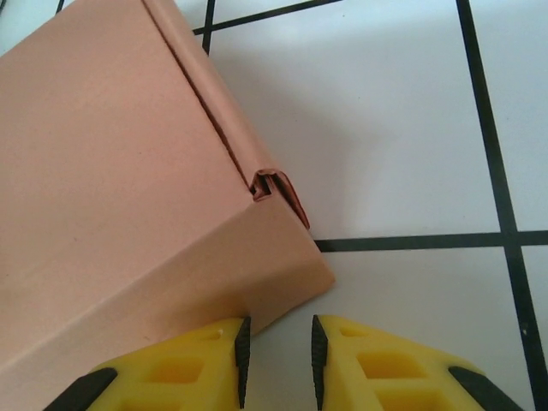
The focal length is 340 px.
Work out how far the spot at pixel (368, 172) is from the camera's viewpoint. Along the camera's viewing axis, the spot at pixel (368, 172) is 11 cm out.
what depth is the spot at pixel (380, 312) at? The distance from the camera to the spot at pixel (380, 312) comes out to 9 cm.
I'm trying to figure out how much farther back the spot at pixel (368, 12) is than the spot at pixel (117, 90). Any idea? From the viewpoint, the spot at pixel (368, 12) is farther than the spot at pixel (117, 90) by approximately 3 cm.
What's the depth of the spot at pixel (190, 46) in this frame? As far as I can tell, the spot at pixel (190, 46) is 9 cm from the camera.
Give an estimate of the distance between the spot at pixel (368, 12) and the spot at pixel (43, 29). The straight-line distance between the spot at pixel (368, 12) and the spot at pixel (43, 29) is 11 cm.
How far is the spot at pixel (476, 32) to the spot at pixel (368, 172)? A straight line from the spot at pixel (476, 32) to the spot at pixel (368, 172) would be 6 cm long.
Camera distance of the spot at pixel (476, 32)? The distance from the camera to the spot at pixel (476, 32) is 11 cm.
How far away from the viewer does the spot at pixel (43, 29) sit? From the viewpoint of this photo, the spot at pixel (43, 29) is 11 cm away.
